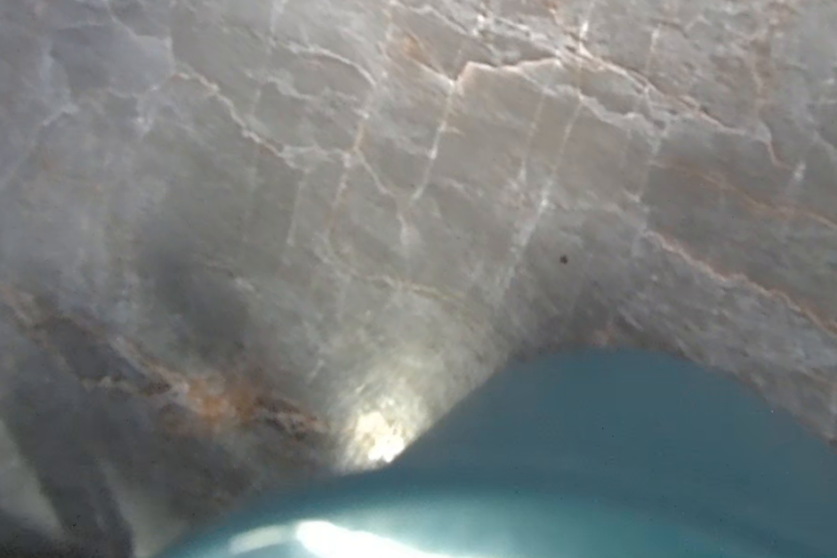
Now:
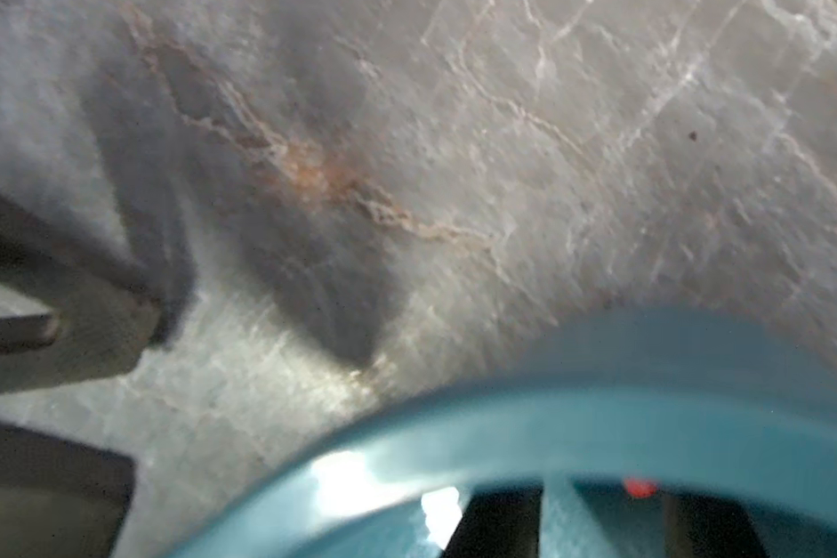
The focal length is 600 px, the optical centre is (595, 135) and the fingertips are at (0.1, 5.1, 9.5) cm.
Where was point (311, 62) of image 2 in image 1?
[190, 293]
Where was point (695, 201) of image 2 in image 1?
[582, 322]
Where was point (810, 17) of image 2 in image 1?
[641, 112]
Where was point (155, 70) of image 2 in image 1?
[47, 345]
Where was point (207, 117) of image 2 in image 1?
[106, 375]
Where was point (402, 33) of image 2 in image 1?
[268, 240]
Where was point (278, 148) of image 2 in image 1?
[180, 386]
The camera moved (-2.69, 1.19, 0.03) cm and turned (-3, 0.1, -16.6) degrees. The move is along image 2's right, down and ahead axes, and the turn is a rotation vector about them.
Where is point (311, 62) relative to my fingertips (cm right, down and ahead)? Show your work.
Same point in image 1: (190, 293)
Lens distortion: small
Corrected for the turn = (190, 293) rotated by (3, -0.1, 16.6) degrees = (168, 139)
Disparity in x = 168 - 311 = -143 px
Pixels from centre = 168 - 595 = -427 px
Depth = (focal length * move right - pixels from centre * move ahead) / disparity = (600 * (-2.69) - (-427) * 0.03) / (-143) = (-1614 - (-12.81)) / (-143) = -1601.19 / (-143) = 11.2 cm
Right of the camera = (x - centre x) * depth / focal length = (311 - 595) * 11.2 / 600 = -5.3 cm
Down from the camera = (y - centre y) * depth / focal length = (62 - 135) * 11.2 / 600 = -1.4 cm
From the fingertips = (right, down, depth) - fingertips = (-5.3, -1.4, 11.2) - (0.1, 5.1, 9.5) = (-5.4, -6.5, 1.7) cm
Would closing now pinch that exact spot? no
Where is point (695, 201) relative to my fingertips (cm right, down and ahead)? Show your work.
Same point in image 1: (582, 322)
Lens distortion: small
Corrected for the turn = (582, 322) rotated by (3, -0.1, 16.6) degrees = (534, 277)
Disparity in x = 534 - 695 = -161 px
Pixels from centre = 534 - 595 = -61 px
Depth = (focal length * move right - pixels from centre * move ahead) / disparity = (600 * (-2.69) - (-61) * 0.03) / (-161) = (-1614 - (-1.83)) / (-161) = -1612.17 / (-161) = 10.0 cm
Right of the camera = (x - centre x) * depth / focal length = (695 - 595) * 10.0 / 600 = 1.7 cm
Down from the camera = (y - centre y) * depth / focal length = (201 - 135) * 10.0 / 600 = 1.1 cm
From the fingertips = (right, down, depth) - fingertips = (1.7, 1.1, 10.0) - (0.1, 5.1, 9.5) = (1.6, -4.0, 0.5) cm
Would closing now pinch that exact spot? no
